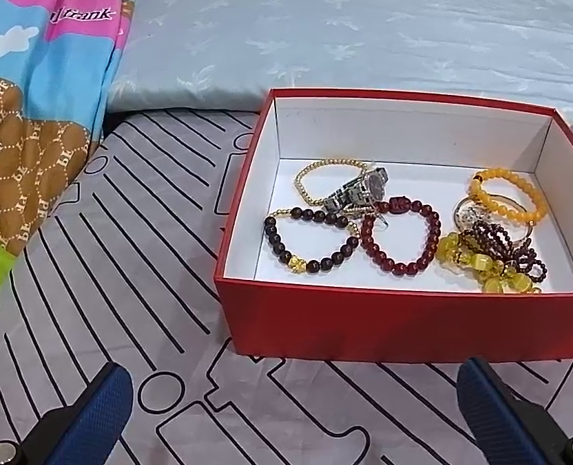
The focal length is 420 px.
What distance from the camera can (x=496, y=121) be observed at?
0.963 feet

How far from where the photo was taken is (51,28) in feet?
1.383

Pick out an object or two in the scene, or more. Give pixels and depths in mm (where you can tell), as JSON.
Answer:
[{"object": "orange bead bracelet", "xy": [508, 201]}, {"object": "gold charm", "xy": [299, 265], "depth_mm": 257}, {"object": "dark red bead bracelet", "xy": [399, 239]}, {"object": "silver metal wristwatch", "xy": [363, 192], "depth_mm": 287}, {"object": "thin gold-bead bracelet", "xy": [312, 175]}, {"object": "pale blue quilt", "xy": [415, 22], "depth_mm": 487}]

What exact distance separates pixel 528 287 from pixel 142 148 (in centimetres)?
33.4

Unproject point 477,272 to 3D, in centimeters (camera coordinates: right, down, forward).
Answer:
(12.1, 2.5, 24.9)

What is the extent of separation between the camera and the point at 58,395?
0.203 m

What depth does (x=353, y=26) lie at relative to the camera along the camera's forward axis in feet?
1.537

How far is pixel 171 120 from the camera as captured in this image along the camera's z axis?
0.399 metres

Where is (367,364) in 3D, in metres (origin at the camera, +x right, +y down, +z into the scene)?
(0.043, 0.070, 0.214)

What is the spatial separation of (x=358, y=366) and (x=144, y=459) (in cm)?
12.1

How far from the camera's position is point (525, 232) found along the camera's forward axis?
0.889 feet

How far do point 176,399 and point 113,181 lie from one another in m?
0.209

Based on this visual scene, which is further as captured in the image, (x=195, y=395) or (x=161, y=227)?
(x=161, y=227)

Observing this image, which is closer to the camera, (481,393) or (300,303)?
(481,393)

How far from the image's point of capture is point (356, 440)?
0.186m

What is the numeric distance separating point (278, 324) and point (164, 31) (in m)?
0.455

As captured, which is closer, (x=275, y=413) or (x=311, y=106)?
(x=275, y=413)

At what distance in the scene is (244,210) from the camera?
228 millimetres
